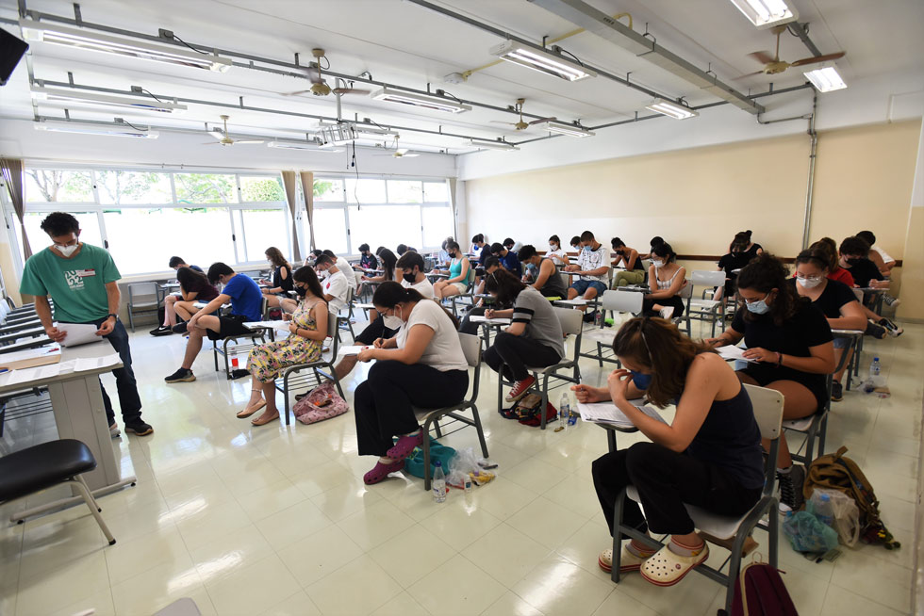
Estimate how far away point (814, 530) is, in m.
1.94
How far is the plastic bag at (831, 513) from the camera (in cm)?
198.3
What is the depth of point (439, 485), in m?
2.46
